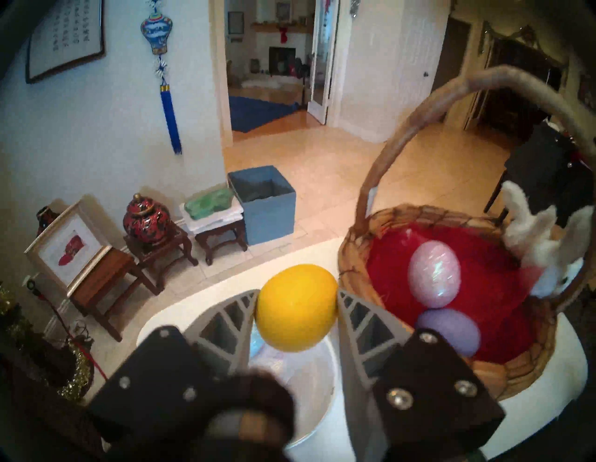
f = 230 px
the blue box @ <267, 207> camera depth (cm) = 128
closer to viewer pixel <409, 77> vs pixel <242, 99> = pixel <409, 77>
the yellow egg @ <296, 306> camera distance (cm) = 10
the yellow egg @ <296, 306> ↔ the blue box @ <267, 207> distance (cm) = 120
camera range to the red jar @ <146, 219> (cm) = 94
